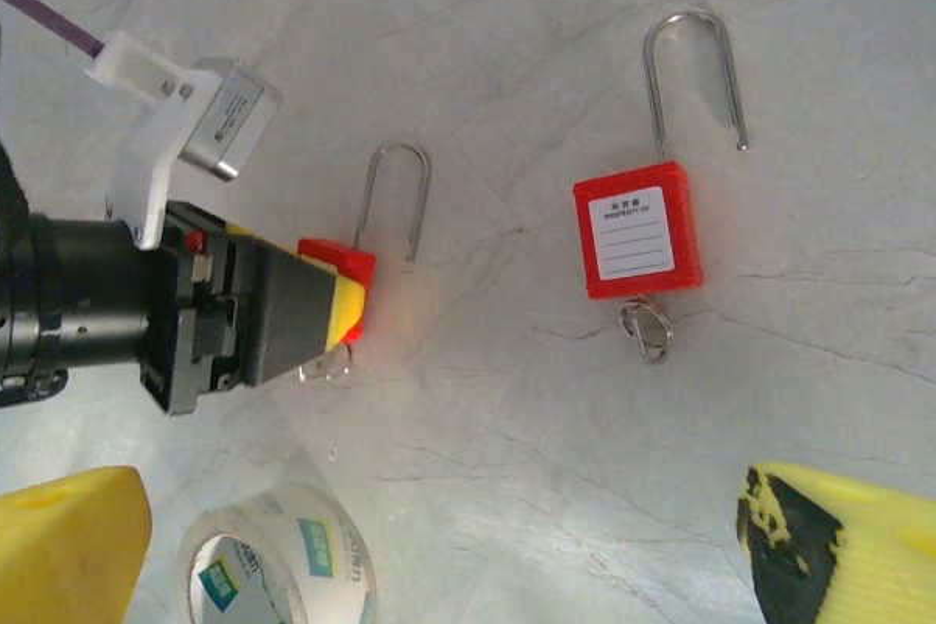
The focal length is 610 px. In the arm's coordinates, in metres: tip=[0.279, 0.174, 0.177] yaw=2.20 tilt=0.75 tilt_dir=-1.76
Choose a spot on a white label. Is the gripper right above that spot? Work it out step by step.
White label: at (630, 226)
Going straight down, the gripper lands at: (673, 379)
Error right in the image ≈ -0.008 m
Error up in the image ≈ 0.057 m
Image right, in the arm's axes = (cos(yaw), sin(yaw)) = (cos(2.20), sin(2.20)) = (-0.589, 0.808)
Image up, in the arm's axes = (-sin(yaw), cos(yaw)) = (-0.808, -0.589)
Move = error right × image right + error up × image up = -0.008 × (-0.589, 0.808) + 0.057 × (-0.808, -0.589) = (-0.041, -0.040) m
Target = tip + move = (0.279, 0.174) + (-0.041, -0.040) = (0.238, 0.134) m
Length of the move = √((-0.041)² + (-0.040)²) = 0.057 m
Lined up (within 0.02 m)? 0.057 ≥ 0.02, so no
